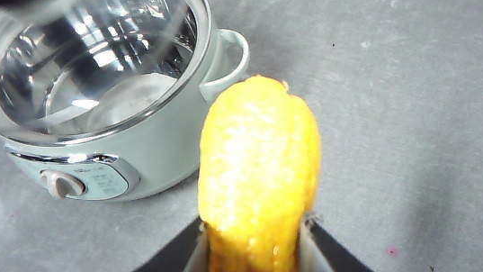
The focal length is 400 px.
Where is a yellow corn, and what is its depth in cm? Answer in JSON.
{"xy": [256, 176], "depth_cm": 11.8}
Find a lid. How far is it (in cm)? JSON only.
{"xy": [16, 41], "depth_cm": 41.5}
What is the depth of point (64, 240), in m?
0.435
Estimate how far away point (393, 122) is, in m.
0.451
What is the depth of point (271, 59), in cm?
52.3
